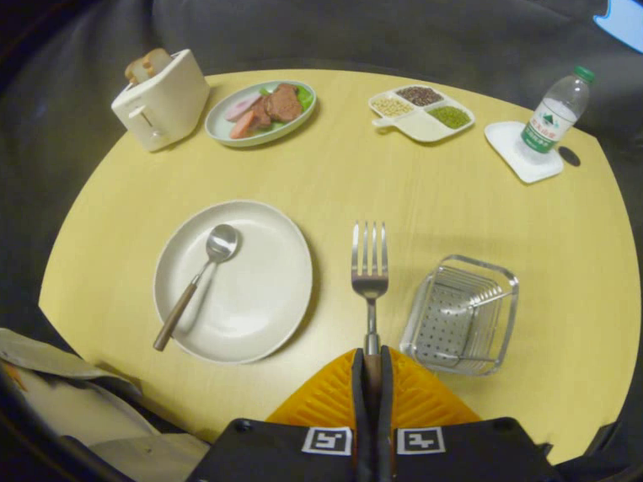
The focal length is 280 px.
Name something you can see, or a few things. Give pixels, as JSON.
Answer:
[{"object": "fork", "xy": [369, 273]}, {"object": "wire holder", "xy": [463, 315]}]

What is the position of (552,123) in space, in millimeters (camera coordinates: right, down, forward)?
(315, -204, 256)

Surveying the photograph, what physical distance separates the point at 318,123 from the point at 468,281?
1.244ft

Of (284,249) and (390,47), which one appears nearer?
(284,249)

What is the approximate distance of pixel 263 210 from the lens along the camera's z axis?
0.347 meters

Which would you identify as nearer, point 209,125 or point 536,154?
point 536,154

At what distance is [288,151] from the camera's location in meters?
0.424

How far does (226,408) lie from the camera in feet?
0.915

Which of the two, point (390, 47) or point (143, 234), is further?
point (390, 47)

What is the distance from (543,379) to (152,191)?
0.713 meters

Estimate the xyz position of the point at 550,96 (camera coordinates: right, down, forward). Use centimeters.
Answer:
(30.6, -24.8, 23.5)

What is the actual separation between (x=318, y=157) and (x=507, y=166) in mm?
303

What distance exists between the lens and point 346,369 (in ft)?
0.377

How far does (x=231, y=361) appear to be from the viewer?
0.891 feet

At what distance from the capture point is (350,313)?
306mm

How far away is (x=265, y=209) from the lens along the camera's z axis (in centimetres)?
34.5

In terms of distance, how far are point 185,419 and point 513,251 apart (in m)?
0.536

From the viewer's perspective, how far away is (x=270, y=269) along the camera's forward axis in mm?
335
